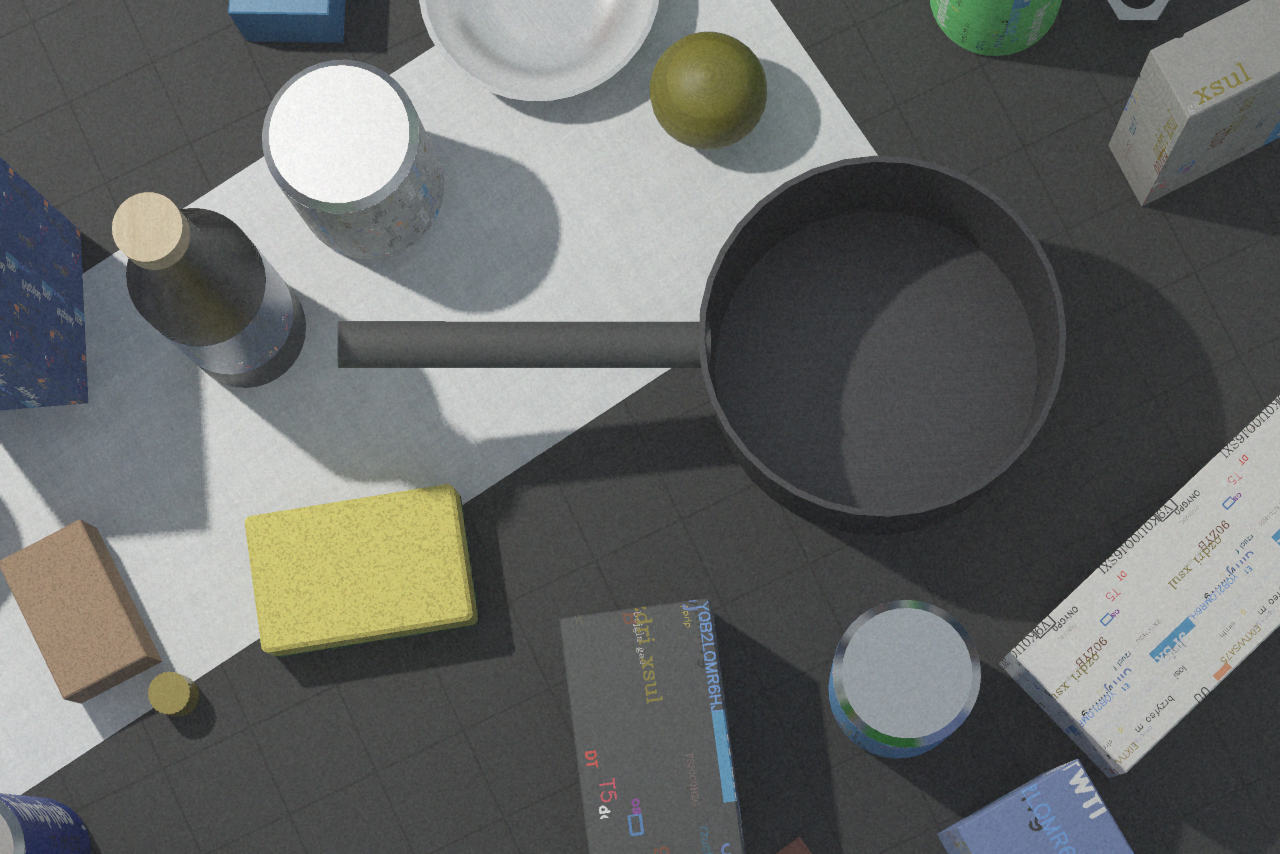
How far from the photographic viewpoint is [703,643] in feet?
4.414

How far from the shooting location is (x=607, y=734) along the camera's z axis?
1.341 meters

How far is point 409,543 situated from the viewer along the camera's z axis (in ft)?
4.593

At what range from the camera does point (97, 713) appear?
143.0 centimetres

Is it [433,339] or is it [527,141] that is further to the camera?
[527,141]

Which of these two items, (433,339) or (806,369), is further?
(806,369)

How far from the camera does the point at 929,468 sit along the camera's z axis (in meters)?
1.424

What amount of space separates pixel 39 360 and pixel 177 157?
0.161m

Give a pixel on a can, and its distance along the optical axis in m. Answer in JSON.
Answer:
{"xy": [903, 678], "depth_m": 1.292}

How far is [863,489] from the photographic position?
142.4 centimetres

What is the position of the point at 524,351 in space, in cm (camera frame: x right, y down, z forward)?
(-5.3, -3.5, 133.6)

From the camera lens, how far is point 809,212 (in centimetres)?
142.1

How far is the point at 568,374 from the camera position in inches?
56.86

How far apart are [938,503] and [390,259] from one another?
1.033ft

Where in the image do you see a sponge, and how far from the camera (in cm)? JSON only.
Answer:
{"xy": [361, 571], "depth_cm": 139.9}

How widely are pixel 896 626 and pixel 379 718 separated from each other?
0.279 meters

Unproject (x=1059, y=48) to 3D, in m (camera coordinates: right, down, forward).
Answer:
(0.211, -0.190, 1.458)

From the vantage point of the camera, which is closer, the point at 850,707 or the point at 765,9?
the point at 850,707

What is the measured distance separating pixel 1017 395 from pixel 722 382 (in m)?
0.145
